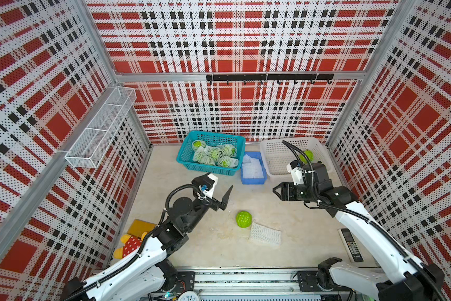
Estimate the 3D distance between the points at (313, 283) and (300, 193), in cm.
37.9
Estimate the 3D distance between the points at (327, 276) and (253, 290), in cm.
28.1
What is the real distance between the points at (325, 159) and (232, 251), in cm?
67.4
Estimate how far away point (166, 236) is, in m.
0.545
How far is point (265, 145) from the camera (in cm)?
110.8
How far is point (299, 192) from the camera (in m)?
0.653
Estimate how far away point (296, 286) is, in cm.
74.2
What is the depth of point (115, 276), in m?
0.446
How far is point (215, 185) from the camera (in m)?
0.593
